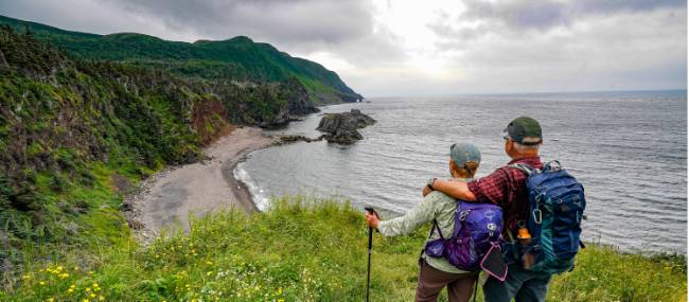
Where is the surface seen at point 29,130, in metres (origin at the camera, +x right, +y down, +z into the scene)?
(-25.56, -1.63, 26.48)

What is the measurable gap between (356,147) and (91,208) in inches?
1861

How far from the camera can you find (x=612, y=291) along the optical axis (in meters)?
6.21

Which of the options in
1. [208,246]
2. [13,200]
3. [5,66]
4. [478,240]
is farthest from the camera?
[5,66]

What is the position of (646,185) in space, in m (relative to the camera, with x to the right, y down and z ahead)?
(31.47, 3.65, 34.09)

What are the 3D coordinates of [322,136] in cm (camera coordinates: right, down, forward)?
(-531, -363, 7981)

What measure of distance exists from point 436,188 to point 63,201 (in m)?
28.3

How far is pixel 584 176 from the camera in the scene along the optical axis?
129 ft

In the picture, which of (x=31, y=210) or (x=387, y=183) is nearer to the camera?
(x=31, y=210)

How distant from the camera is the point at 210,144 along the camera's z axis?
63.1 metres

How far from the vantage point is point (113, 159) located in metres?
36.6

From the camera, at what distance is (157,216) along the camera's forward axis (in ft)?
89.7

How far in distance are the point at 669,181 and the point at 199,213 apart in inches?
1892

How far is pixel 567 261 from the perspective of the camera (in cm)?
322

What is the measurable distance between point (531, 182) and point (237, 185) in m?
38.6

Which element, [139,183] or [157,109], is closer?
[139,183]

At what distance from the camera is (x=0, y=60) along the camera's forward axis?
30078 millimetres

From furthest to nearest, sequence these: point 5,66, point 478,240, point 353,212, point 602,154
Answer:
1. point 602,154
2. point 5,66
3. point 353,212
4. point 478,240

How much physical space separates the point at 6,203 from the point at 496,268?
964 inches

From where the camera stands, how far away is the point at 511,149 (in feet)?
11.7

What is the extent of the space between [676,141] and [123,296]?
3315 inches

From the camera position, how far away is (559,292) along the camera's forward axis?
5.89 meters

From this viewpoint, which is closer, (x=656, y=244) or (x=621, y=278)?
(x=621, y=278)
